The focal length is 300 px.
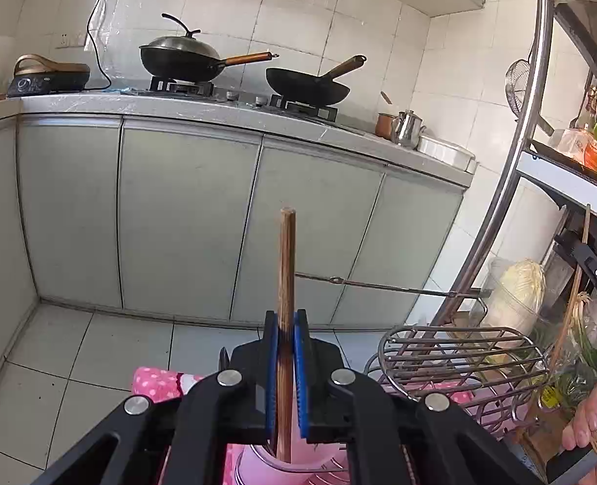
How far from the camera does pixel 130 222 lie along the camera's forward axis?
2.611ft

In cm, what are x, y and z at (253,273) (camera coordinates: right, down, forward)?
(-14.9, 10.1, 98.1)

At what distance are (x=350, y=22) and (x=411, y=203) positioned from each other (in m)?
0.915

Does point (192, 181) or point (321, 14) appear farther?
point (321, 14)

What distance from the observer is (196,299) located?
98.7cm

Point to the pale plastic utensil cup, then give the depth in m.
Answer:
(285,469), 0.147 m

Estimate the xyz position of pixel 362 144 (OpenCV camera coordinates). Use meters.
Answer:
(0.191, -0.289, 0.841)

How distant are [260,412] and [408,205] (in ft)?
3.321

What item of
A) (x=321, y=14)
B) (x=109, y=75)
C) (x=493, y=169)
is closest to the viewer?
(x=493, y=169)

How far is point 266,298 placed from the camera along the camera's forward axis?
104.7cm

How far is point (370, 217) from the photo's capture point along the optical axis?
97.7 cm

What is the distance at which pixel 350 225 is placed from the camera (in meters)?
0.974

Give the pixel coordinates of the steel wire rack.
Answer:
(460, 358)

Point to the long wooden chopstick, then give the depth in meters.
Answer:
[287,294], 0.108 meters

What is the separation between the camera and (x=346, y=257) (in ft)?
3.391

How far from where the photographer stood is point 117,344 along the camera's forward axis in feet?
2.800

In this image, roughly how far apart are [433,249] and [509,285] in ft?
2.162

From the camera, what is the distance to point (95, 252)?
31.89 inches

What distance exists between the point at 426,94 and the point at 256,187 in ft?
3.347

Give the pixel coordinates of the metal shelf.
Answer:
(583, 196)

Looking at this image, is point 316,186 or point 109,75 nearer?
point 316,186
